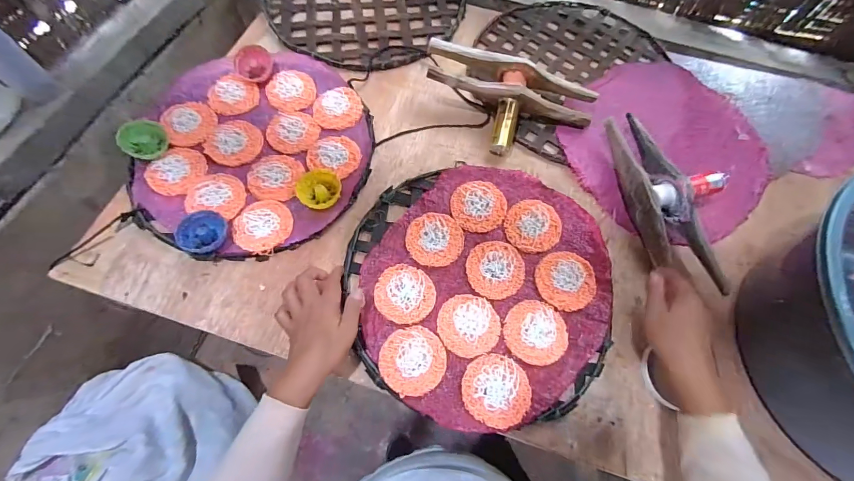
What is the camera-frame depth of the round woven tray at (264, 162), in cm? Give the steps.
Opposite edges: (131, 159), (371, 157)
Actual size across the view ≈ 37.0 cm
Apparent size = sqrt((371 - 131)^2 + (159 - 157)^2) = 240 px
Focal length ≈ 370 px
Depth = focal length * actual size / apparent size = 370 * 37.0 / 240 = 57.0 cm
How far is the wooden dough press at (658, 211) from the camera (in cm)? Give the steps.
Opposite edges: (606, 120), (728, 294)
Actual size across the view ≈ 30.7 cm
Apparent size = sqrt((728 - 606)^2 + (294 - 120)^2) = 213 px
Depth = focal length * actual size / apparent size = 370 * 30.7 / 213 = 53.3 cm
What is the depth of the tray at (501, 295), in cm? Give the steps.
Opposite edges: (342, 288), (613, 288)
Actual size across the view ≈ 36.4 cm
Apparent size = 613 - 342 = 271 px
Depth = focal length * actual size / apparent size = 370 * 36.4 / 271 = 49.7 cm
